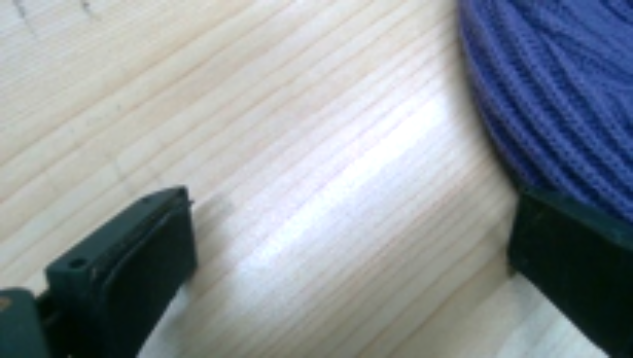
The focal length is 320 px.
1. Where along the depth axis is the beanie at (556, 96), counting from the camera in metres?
about 0.089 meters
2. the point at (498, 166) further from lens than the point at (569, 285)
yes
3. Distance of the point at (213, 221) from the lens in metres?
about 0.100 meters
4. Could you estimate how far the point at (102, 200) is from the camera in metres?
about 0.102 meters
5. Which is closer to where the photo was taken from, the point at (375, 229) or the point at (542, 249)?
the point at (542, 249)
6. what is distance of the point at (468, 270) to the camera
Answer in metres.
about 0.093 meters
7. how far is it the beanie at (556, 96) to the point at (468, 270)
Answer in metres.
about 0.055 meters
